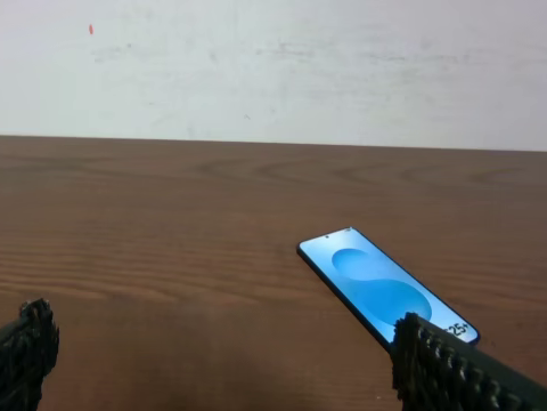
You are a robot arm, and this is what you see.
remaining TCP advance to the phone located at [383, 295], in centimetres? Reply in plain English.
Looks like 18.2 centimetres.

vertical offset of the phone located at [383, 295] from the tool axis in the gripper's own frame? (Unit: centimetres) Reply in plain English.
Move 13.7 centimetres down.

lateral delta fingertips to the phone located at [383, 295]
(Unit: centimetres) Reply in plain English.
It's 13.7 centimetres right.

